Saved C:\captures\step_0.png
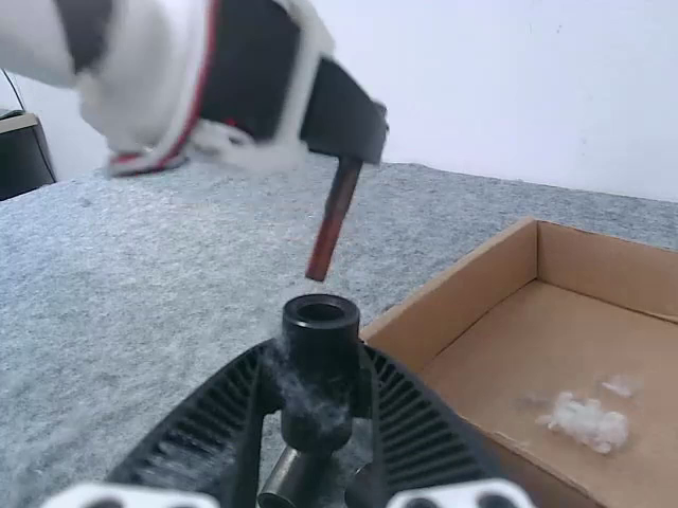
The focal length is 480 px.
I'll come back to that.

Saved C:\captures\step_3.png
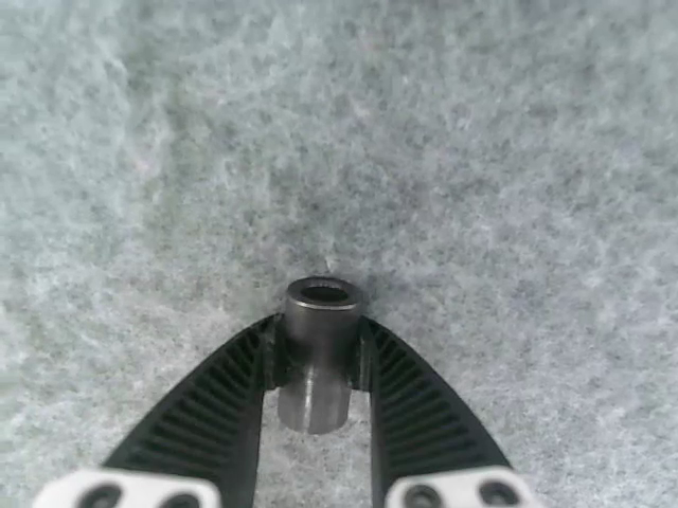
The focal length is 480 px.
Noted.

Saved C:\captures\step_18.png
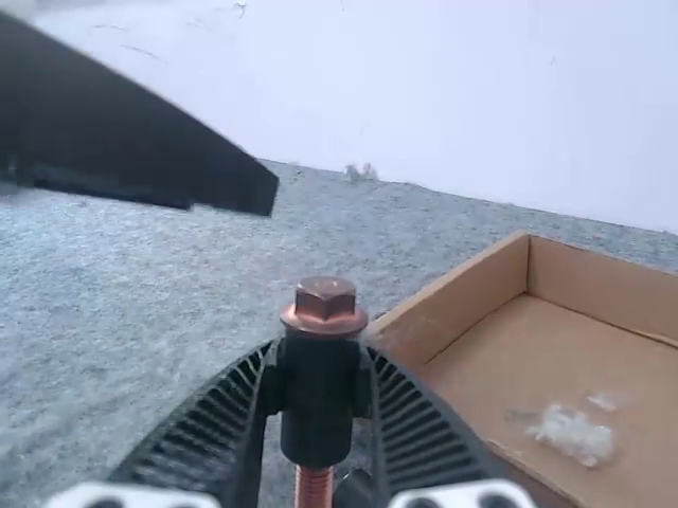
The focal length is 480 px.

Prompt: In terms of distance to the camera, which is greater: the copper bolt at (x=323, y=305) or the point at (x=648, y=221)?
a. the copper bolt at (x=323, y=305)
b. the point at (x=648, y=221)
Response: b

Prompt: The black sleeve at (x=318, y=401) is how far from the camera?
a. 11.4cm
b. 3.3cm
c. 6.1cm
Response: a

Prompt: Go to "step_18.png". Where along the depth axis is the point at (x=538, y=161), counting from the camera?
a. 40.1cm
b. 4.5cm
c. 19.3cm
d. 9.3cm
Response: a

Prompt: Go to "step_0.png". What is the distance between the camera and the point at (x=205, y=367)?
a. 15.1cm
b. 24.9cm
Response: b

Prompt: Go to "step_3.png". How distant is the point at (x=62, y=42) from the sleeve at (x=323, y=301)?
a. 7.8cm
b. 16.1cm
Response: a

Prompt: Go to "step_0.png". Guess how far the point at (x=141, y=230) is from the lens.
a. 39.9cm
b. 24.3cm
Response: a

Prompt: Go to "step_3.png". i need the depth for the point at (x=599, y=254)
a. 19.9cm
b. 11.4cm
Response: b

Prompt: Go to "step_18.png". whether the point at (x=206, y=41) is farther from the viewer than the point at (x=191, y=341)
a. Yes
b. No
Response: a

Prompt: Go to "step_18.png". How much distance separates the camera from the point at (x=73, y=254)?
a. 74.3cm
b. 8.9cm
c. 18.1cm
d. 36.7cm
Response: d

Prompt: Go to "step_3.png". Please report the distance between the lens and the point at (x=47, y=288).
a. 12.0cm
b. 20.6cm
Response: a

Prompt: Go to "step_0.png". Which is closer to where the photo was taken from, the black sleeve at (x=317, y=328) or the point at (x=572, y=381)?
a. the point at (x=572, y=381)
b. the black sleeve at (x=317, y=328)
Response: b

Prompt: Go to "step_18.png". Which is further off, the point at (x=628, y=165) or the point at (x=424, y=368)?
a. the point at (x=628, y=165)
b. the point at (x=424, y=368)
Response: a

